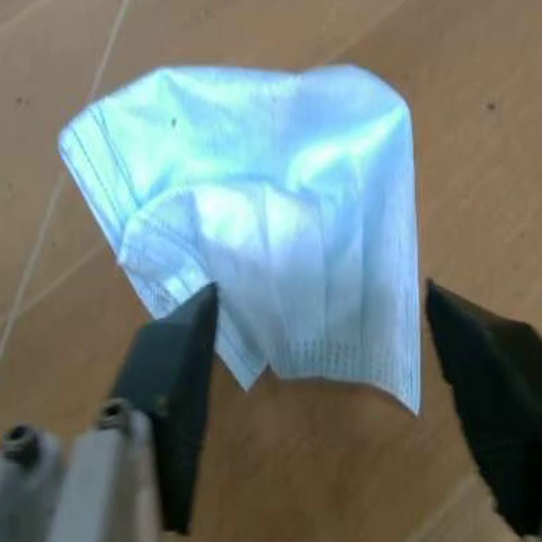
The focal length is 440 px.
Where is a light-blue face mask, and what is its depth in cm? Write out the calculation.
Pixel: (261, 184)
Opposite edges: (109, 241), (415, 238)
Apparent size = sqrt((415 - 109)^2 + (241 - 238)^2) = 306 px
Physical size ≈ 10.2 cm
Distance = focal length * physical size / apparent size = 440 * 10.2 / 306 = 14.7 cm
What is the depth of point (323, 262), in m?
0.142
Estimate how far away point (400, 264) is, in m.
0.151
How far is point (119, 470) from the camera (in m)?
0.072
